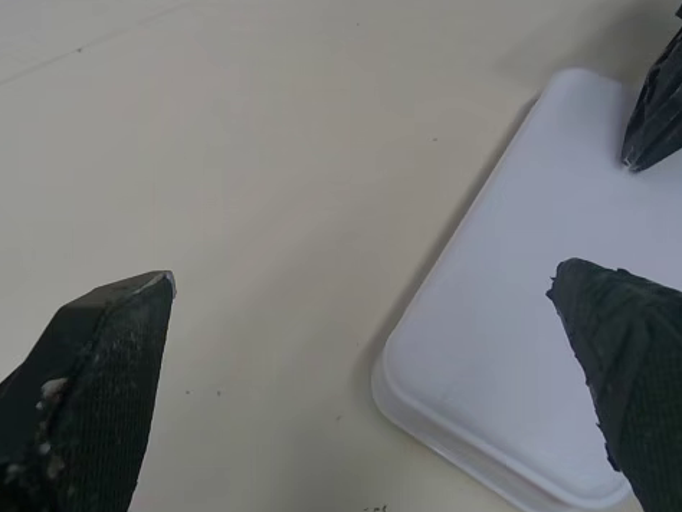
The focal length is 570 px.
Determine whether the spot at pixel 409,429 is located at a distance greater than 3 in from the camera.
yes
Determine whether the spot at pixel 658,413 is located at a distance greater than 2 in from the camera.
yes
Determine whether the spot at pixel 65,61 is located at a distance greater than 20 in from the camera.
no
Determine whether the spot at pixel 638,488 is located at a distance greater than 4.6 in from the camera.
no
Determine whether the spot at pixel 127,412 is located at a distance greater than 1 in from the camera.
yes
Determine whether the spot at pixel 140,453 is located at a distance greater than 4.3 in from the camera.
no
